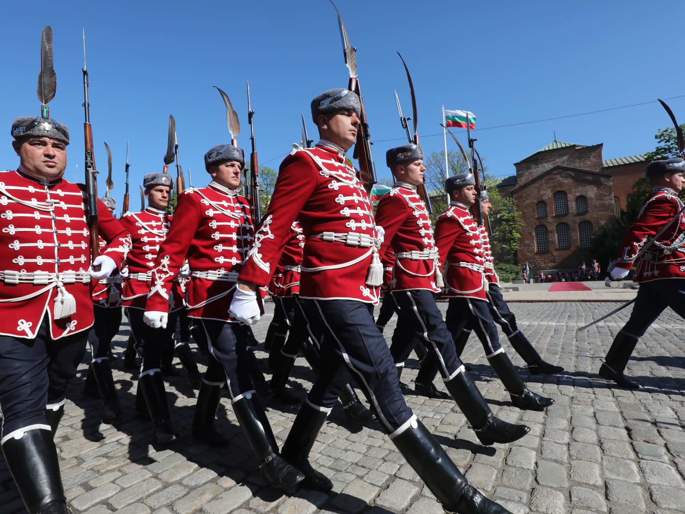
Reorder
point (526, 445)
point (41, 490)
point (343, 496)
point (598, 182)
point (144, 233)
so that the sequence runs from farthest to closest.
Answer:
point (598, 182) > point (144, 233) > point (526, 445) > point (343, 496) > point (41, 490)

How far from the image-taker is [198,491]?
259cm

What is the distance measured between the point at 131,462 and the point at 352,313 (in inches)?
75.7

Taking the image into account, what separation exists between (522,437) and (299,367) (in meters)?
3.38

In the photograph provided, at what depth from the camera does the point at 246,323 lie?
8.03 ft

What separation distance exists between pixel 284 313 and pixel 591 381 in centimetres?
332

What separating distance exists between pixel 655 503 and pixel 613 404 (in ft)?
5.68

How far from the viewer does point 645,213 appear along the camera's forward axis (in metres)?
4.57

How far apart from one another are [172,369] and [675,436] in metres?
5.15

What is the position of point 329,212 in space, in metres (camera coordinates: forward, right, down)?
(2.54, -0.07, -0.25)

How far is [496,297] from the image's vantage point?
5.12m

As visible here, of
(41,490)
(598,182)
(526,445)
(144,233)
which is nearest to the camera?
(41,490)

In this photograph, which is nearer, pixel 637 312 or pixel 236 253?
pixel 236 253

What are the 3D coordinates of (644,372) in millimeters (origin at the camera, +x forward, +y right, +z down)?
(4982, 3287, 1250)

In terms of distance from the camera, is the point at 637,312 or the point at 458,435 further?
the point at 637,312

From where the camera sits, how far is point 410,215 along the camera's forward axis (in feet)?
12.3

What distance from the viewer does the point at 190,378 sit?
5.20m

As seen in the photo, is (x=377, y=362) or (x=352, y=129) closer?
(x=377, y=362)

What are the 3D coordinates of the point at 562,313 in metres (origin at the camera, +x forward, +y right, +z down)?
(11.28, 5.41, 1.40)

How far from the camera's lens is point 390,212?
11.9ft

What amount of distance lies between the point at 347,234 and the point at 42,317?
164cm

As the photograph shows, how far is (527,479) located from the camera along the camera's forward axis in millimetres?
2620

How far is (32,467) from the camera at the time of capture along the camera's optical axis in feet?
7.07
